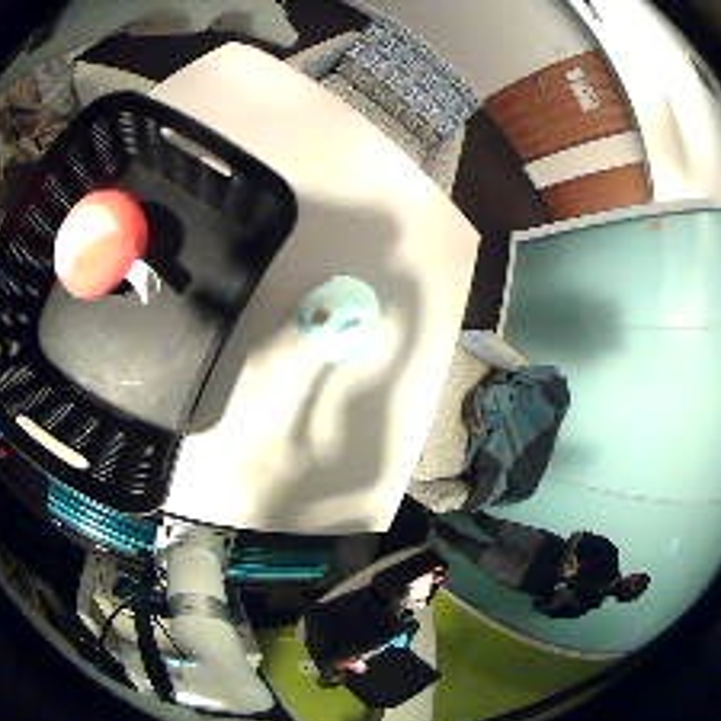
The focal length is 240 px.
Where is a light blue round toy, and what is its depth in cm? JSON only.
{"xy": [341, 312], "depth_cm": 28.7}
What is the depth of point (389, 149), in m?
0.464
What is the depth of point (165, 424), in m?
0.252
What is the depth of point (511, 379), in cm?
121.3
